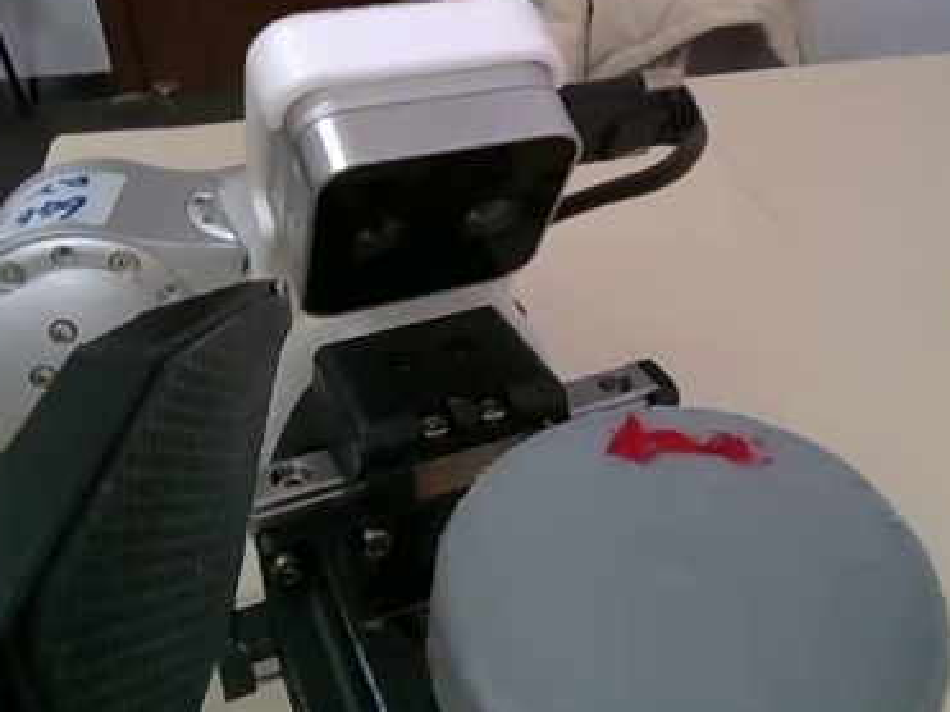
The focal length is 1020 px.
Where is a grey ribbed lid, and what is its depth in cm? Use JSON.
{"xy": [690, 649], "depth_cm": 7.8}
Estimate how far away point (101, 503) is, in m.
0.06
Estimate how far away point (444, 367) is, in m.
0.18
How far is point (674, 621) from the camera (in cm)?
7.9
